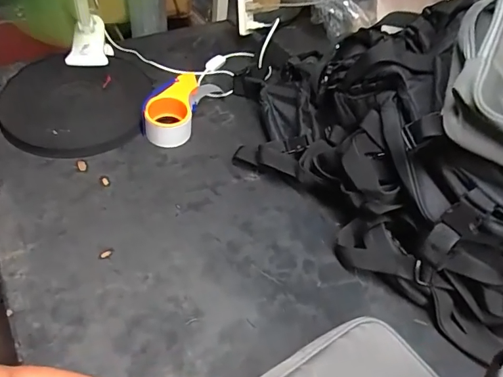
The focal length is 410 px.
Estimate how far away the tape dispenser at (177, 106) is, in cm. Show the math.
Endpoints: (196, 75), (150, 142)
Physical size ≈ 15.1 cm
Size in the image = √((196 - 150)² + (142 - 75)²) = 81 px
Distance = focal length · physical size / size in the image = 410 · 15.1 / 81 = 76.4 cm
